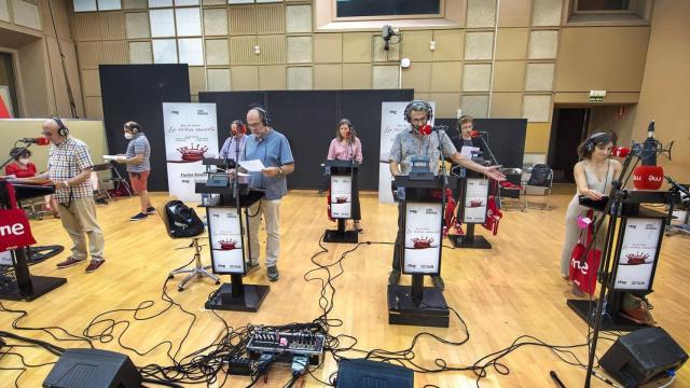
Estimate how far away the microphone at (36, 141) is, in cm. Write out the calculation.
Edge pixels: (19, 140), (49, 141)
Actual span parallel to the image plane ≈ 27.6 cm
Span in the image = √((49 − 19)² + (141 − 140)²) = 30 px
Focal length ≈ 330 px
Distance = focal length × actual span / span in the image = 330 × 27.6 / 30 = 303.6 cm
